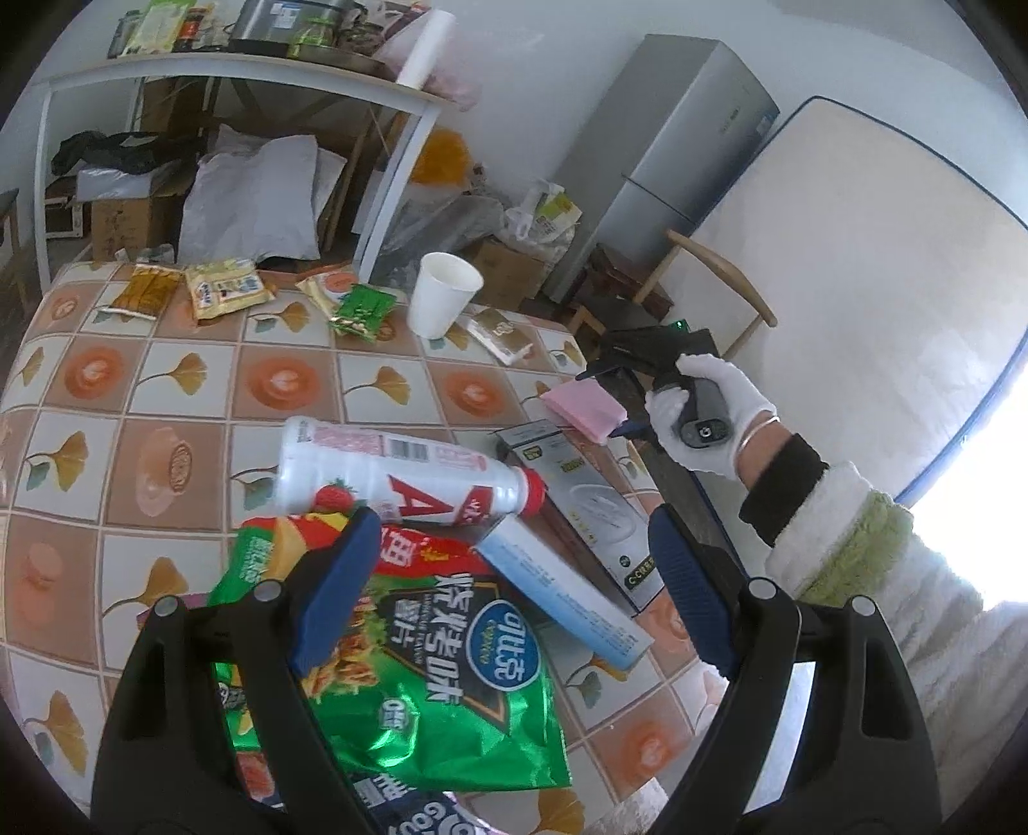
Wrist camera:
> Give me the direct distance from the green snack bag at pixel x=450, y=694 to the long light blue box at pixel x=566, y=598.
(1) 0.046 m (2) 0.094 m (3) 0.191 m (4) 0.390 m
2
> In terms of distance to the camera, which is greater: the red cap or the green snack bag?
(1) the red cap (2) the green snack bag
1
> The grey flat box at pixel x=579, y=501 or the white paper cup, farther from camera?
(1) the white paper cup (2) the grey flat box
1
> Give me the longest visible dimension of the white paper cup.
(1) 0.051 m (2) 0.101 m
2
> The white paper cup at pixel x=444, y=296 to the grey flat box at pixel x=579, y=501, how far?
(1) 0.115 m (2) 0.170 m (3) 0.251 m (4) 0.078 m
3
